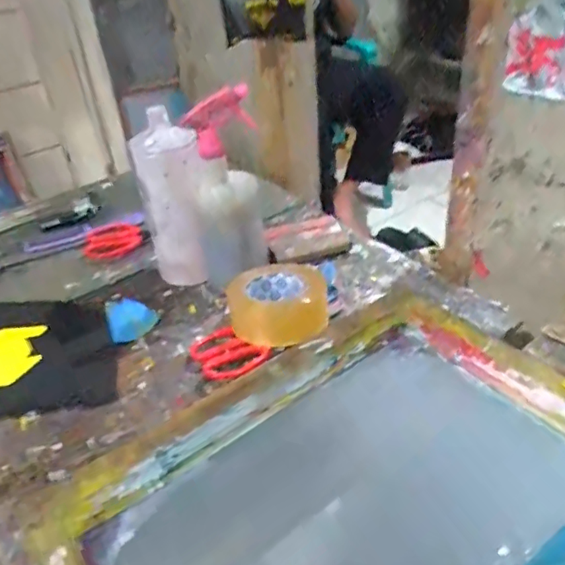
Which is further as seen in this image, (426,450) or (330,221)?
(330,221)

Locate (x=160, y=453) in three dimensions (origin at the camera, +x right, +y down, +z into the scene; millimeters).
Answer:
(-106, 148, 459)

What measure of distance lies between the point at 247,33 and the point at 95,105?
1.150 meters

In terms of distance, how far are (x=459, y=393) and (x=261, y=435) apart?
0.223 metres

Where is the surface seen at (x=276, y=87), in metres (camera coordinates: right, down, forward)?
(-0.012, -0.354, 0.959)

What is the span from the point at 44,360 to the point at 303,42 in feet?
2.320

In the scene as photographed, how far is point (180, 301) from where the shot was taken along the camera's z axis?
712 millimetres

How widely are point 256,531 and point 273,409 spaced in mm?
112

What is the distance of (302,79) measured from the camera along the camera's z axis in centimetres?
100.9

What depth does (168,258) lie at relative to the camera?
74.3cm

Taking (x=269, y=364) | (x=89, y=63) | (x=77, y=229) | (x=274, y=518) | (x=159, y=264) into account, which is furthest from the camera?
(x=89, y=63)

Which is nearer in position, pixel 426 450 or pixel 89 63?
pixel 426 450

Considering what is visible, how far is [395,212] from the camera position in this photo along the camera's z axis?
2.287 meters

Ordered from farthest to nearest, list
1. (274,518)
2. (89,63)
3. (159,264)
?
1. (89,63)
2. (159,264)
3. (274,518)

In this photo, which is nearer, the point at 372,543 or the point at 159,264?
the point at 372,543

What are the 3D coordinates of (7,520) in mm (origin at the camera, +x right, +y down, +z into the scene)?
(-238, 207, 457)

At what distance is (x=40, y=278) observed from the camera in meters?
0.795

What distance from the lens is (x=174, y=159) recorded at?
623 mm

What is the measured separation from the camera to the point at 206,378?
0.584 meters

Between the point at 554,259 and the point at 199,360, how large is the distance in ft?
1.467

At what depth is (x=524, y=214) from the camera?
0.658m

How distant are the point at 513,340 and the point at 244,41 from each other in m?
0.657

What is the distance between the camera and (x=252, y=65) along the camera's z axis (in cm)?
94.5
